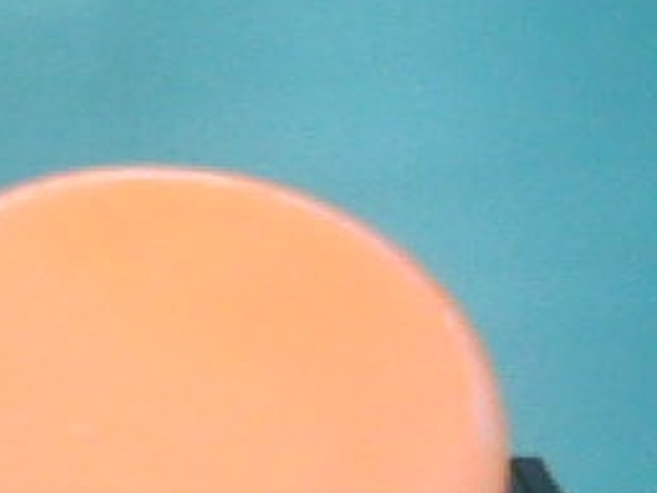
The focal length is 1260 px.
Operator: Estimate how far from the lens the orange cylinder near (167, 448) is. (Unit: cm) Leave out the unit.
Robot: 8.6
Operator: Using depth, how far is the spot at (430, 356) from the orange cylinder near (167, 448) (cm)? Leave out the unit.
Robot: 2.0
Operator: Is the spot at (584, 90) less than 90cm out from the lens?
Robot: no
